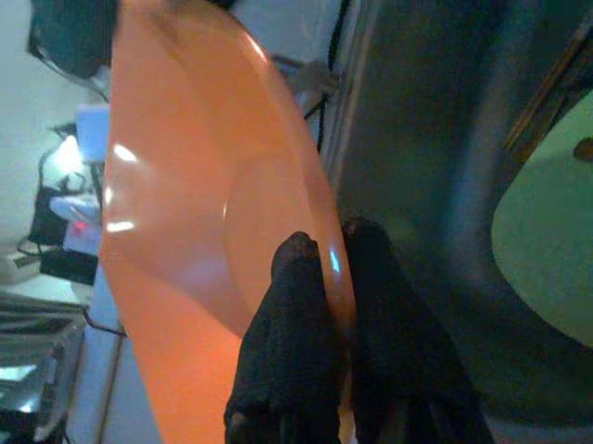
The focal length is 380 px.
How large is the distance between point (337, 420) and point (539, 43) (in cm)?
47.1

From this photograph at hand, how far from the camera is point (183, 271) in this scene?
22.9 centimetres

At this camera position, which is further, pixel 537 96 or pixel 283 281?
pixel 537 96

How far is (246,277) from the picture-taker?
20.3 cm

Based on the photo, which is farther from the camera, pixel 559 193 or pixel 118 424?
pixel 118 424

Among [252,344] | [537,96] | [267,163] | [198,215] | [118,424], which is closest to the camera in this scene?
[252,344]

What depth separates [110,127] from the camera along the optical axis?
0.209 m

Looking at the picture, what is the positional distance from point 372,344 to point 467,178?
408 millimetres

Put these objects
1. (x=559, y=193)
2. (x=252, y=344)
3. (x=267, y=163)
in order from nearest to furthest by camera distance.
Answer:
(x=252, y=344) < (x=267, y=163) < (x=559, y=193)

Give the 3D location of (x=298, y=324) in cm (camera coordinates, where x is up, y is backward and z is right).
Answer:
(-1.7, -6.3, 0.0)

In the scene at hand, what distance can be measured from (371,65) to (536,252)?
253 millimetres

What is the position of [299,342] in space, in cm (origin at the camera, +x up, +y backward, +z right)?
(-1.9, -6.0, 0.0)

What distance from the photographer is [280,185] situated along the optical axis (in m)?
0.161

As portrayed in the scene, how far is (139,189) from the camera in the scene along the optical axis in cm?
22.6

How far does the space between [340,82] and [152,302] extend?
0.338 m

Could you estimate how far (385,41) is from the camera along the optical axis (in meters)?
0.413

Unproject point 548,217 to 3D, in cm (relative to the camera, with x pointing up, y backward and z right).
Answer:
(0.5, -32.4, 21.6)

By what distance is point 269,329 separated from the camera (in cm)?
6.4

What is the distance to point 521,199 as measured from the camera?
1.169 feet

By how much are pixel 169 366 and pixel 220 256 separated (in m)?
0.069

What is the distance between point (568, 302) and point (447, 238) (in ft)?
0.461

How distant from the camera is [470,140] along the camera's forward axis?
0.428 m

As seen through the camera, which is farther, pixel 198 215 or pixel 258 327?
pixel 198 215
